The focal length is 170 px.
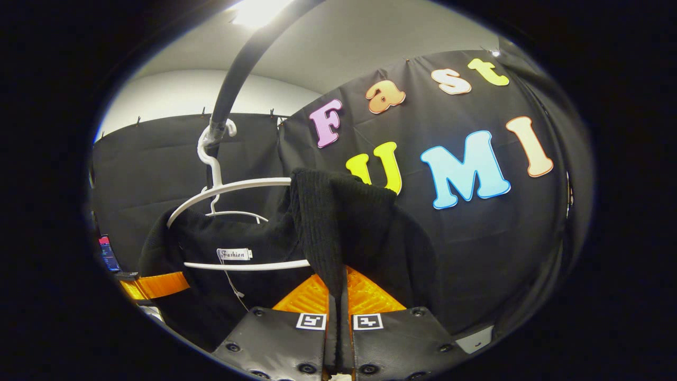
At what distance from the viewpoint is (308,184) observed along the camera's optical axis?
13.6 centimetres

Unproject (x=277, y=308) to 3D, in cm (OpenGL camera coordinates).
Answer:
(-3.5, -7.2, -7.0)

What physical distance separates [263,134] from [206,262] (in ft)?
4.726

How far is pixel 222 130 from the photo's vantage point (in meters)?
0.144

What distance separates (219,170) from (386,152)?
79.2 centimetres

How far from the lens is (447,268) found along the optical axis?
56.2 centimetres

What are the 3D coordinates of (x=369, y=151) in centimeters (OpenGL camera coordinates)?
(15.9, 26.7, -88.1)

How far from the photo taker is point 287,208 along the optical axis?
0.171 m

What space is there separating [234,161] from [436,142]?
1429 millimetres

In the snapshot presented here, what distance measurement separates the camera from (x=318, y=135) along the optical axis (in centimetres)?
111.1

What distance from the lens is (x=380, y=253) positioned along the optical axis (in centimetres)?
15.6

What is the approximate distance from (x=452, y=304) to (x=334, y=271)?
2.710 feet

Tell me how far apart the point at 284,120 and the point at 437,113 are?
3.972 feet

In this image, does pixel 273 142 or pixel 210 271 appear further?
pixel 273 142

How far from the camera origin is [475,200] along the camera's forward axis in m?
0.529

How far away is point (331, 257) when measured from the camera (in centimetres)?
11.8

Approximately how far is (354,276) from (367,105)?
3.477 ft

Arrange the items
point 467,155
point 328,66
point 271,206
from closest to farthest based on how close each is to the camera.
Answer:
point 467,155 → point 271,206 → point 328,66

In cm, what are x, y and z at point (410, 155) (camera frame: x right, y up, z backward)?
(33.0, 21.1, -73.7)

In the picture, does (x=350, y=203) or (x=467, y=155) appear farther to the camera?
(x=467, y=155)

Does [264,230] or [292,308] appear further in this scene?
[264,230]

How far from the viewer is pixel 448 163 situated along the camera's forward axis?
24.15 inches

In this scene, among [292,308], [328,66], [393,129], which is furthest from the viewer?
[328,66]
